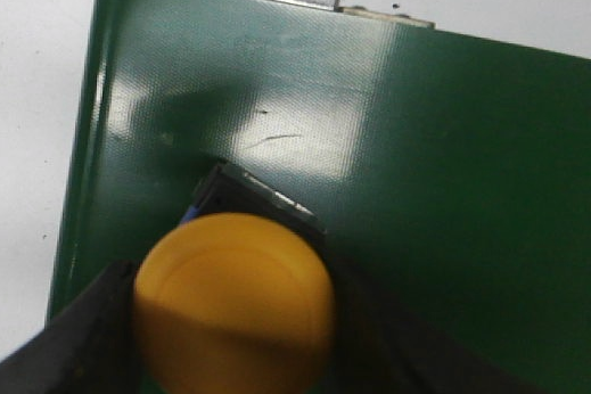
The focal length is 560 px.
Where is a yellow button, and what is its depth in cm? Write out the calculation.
Pixel: (232, 298)
Edges: (134, 315), (333, 315)
Apparent size = 333 - 134 = 199 px
Real size: about 3.9 cm
Distance from the camera = focal length * real size / apparent size = 560 * 3.9 / 199 = 11.0 cm
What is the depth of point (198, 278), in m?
0.11
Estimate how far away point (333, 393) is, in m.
0.11
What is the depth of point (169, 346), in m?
0.11
